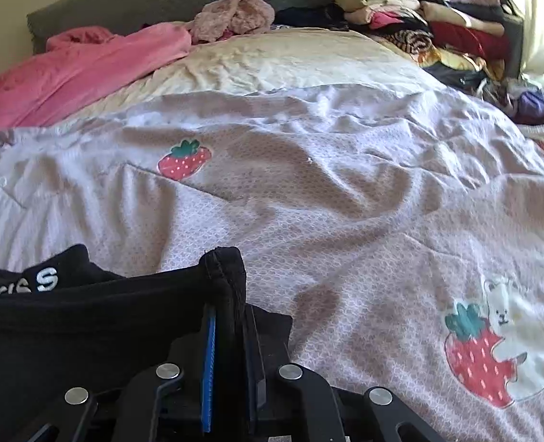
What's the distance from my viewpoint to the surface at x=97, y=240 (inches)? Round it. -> The depth is 8 in.
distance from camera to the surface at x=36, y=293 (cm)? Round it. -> Its depth is about 14 cm.
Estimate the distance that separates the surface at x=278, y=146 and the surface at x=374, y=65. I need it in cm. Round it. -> 56 cm
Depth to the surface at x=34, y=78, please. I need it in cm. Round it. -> Its depth is about 56 cm.
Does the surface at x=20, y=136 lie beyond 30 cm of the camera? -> yes
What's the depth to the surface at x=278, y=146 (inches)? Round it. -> Close to 10 in.
